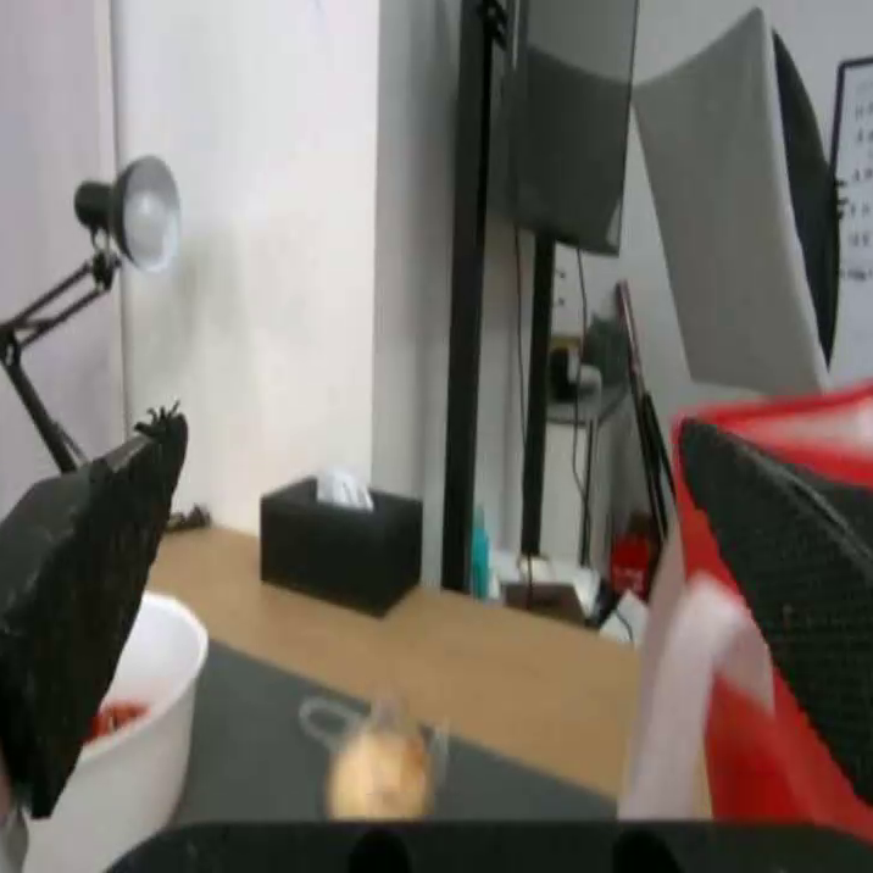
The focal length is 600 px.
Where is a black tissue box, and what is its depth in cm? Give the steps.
Pixel: (340, 544)
Opposite edges: (260, 512), (421, 562)
Apparent size = √((421 - 260)² + (562 - 512)²) = 169 px
Physical size ≈ 23.5 cm
Depth = focal length × physical size / apparent size = 600 × 23.5 / 169 = 83.4 cm
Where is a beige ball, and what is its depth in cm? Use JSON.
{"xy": [381, 766], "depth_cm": 44.1}
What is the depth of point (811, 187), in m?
1.443
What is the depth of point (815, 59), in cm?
228.6
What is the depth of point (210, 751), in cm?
54.6
